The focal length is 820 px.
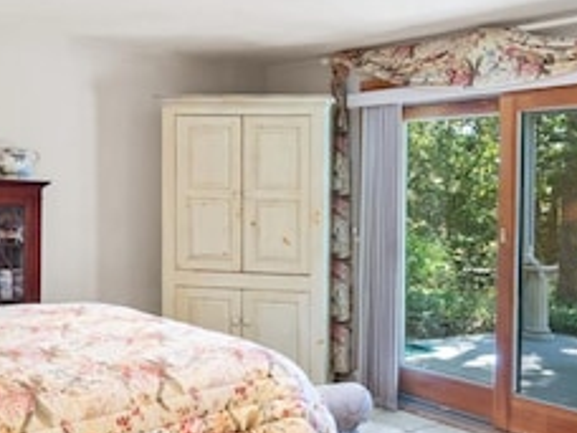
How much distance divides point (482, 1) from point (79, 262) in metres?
2.71

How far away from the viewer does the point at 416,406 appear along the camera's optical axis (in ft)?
16.9

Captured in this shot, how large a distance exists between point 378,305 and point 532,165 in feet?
4.40

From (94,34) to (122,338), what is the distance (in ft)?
7.76

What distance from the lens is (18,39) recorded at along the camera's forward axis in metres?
4.69

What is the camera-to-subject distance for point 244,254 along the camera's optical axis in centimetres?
508

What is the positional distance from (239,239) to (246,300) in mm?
380

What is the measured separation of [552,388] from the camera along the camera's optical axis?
14.6ft

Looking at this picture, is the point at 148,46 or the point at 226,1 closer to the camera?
the point at 226,1

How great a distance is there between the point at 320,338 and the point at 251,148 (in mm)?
1235

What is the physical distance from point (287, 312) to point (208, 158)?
1067 mm

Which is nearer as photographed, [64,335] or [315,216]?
[64,335]

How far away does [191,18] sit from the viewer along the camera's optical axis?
14.4 ft

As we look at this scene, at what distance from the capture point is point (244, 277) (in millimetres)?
5081

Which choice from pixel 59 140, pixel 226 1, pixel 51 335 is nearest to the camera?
pixel 51 335

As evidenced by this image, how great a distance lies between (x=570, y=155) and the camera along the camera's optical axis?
440cm

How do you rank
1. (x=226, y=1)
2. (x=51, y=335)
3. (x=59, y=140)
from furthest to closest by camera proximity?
(x=59, y=140)
(x=226, y=1)
(x=51, y=335)

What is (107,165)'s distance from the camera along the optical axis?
512cm

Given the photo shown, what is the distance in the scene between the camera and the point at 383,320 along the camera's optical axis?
17.3 feet

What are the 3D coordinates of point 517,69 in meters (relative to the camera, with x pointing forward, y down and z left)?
(4.27, -0.72, -1.13)

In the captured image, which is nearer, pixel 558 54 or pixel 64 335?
pixel 64 335

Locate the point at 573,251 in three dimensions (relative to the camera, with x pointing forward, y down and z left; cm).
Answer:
(439, 20, -148)

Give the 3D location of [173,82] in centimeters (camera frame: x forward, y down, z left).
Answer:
(546, -86, 76)
